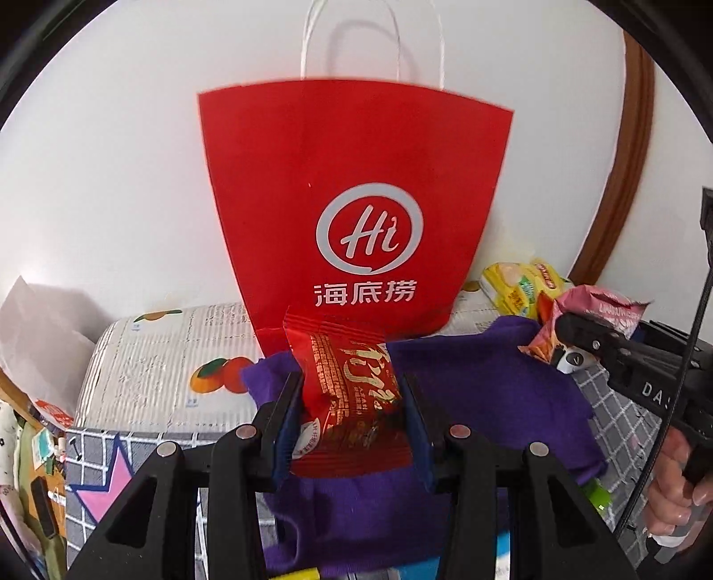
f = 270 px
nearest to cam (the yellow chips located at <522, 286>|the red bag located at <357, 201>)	red bag
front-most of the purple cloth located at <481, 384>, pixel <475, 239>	pixel <475, 239>
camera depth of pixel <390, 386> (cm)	10.5
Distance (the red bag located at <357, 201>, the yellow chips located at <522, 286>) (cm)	28.7
